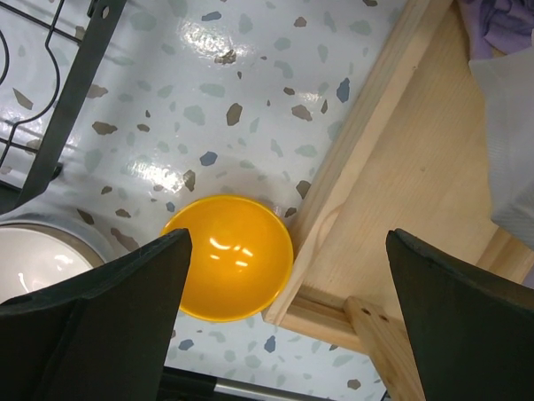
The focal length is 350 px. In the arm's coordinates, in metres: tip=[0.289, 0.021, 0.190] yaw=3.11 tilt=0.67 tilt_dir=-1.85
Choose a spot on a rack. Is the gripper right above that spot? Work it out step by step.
Rack: at (72, 103)
Going straight down, the gripper lands at: (250, 169)
Offset right in the picture ≈ -0.128 m
Offset up in the picture ≈ 0.057 m
Picture right, in the arm's axes = (cos(yaw), sin(yaw)) = (cos(3.11), sin(3.11)) = (-1.000, 0.032)
Picture up, in the arm's axes = (-sin(yaw), cos(yaw)) = (-0.032, -1.000)
Move = offset right * picture right + offset up * picture up = -0.128 * (-1.000, 0.032) + 0.057 * (-0.032, -1.000) = (0.126, -0.061) m
Goal = tip + move = (0.289, 0.021) + (0.126, -0.061) = (0.415, -0.040) m
Length of the move = sqrt(0.126^2 + (-0.061)^2) = 0.140 m
Lined up (within 0.02 m)? 0.140 >= 0.02, so no
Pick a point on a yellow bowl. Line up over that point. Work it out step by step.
Yellow bowl: at (243, 250)
Going straight down, the gripper lands at: (250, 169)
Offset right in the picture ≈ -0.011 m
Offset up in the picture ≈ -0.070 m
Picture right, in the arm's axes = (cos(yaw), sin(yaw)) = (cos(3.11), sin(3.11)) = (-1.000, 0.032)
Picture up, in the arm's axes = (-sin(yaw), cos(yaw)) = (-0.032, -1.000)
Move = offset right * picture right + offset up * picture up = -0.011 * (-1.000, 0.032) + (-0.070) * (-0.032, -1.000) = (0.013, 0.070) m
Goal = tip + move = (0.289, 0.021) + (0.013, 0.070) = (0.302, 0.091) m
Length of the move = sqrt(0.013^2 + 0.070^2) = 0.071 m
Already lined up (within 0.02 m)? 0.071 >= 0.02, so no
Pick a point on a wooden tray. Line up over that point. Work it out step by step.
Wooden tray: at (406, 163)
Going straight down, the gripper lands at: (250, 169)
Offset right in the picture ≈ 0.153 m
Offset up in the picture ≈ 0.003 m
Picture right, in the arm's axes = (cos(yaw), sin(yaw)) = (cos(3.11), sin(3.11)) = (-1.000, 0.032)
Picture up, in the arm's axes = (-sin(yaw), cos(yaw)) = (-0.032, -1.000)
Move = offset right * picture right + offset up * picture up = 0.153 * (-1.000, 0.032) + 0.003 * (-0.032, -1.000) = (-0.153, 0.002) m
Goal = tip + move = (0.289, 0.021) + (-0.153, 0.002) = (0.136, 0.023) m
Length of the move = sqrt((-0.153)^2 + 0.002^2) = 0.153 m
Already lined up (within 0.02 m)? 0.153 >= 0.02, so no
